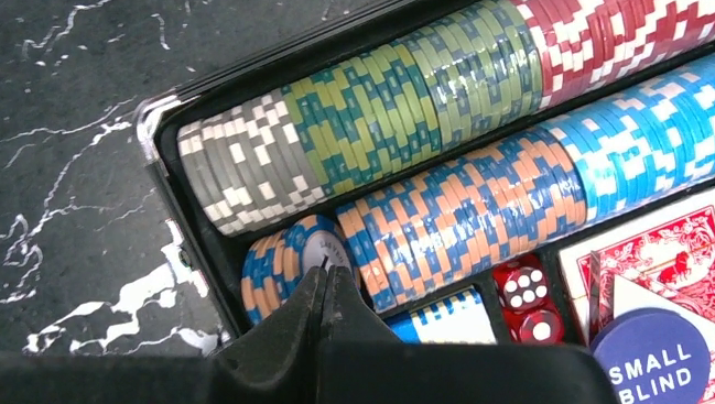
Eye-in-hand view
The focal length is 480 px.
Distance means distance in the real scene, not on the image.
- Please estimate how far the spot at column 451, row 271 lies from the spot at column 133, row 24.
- ~14.5 centimetres.
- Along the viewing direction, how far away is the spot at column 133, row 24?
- ~17.7 centimetres.
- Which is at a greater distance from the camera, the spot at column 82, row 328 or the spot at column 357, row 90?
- The spot at column 82, row 328.
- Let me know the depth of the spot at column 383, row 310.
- ~17.1 centimetres.
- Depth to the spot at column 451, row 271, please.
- ~15.3 centimetres.
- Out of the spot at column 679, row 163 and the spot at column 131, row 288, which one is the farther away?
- The spot at column 131, row 288.
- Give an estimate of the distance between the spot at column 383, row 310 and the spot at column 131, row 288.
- ~10.4 centimetres.
